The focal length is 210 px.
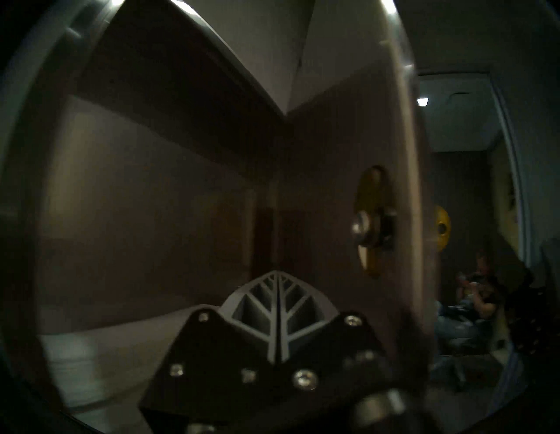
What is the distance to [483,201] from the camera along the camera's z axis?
5.905 ft

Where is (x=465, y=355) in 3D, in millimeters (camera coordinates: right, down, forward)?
(1162, 861, 1036)

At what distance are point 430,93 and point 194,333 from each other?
2.127 metres

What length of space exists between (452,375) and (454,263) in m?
1.131

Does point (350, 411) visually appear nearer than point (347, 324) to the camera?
Yes

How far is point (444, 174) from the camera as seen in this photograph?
2026mm

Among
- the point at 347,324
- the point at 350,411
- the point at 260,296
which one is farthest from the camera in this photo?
the point at 260,296

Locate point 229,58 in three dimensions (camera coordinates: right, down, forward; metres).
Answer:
(-0.073, -0.232, 0.280)

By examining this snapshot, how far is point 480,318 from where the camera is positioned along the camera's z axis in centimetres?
101.3

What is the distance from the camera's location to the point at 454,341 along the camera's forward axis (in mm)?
1093

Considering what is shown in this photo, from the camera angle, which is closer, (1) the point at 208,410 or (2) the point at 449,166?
(1) the point at 208,410

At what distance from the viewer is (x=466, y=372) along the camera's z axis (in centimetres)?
98.7

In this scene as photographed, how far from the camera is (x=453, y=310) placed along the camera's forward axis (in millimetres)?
1175

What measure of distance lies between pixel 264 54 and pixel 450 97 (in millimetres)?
1829

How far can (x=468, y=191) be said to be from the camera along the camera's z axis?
6.199ft

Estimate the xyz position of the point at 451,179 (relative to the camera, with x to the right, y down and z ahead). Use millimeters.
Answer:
(1787, -402, 1985)

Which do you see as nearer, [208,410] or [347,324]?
[208,410]

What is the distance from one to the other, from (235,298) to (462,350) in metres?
1.691

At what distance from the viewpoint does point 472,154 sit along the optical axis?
75.25 inches

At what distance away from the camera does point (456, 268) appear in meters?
1.800

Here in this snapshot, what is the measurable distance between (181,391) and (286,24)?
742 mm

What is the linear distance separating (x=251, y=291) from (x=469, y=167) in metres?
2.756

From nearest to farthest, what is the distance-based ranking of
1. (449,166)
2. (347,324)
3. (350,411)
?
(350,411) < (347,324) < (449,166)
